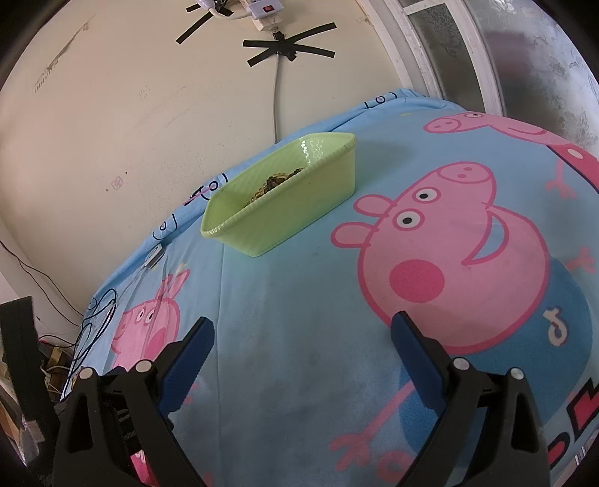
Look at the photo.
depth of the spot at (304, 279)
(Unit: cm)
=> 17.4
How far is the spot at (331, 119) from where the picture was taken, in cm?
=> 44.5
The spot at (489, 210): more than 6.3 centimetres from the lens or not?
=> Yes.
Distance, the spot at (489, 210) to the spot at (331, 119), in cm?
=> 42.4
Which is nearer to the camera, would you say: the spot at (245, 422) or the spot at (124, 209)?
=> spot at (245, 422)
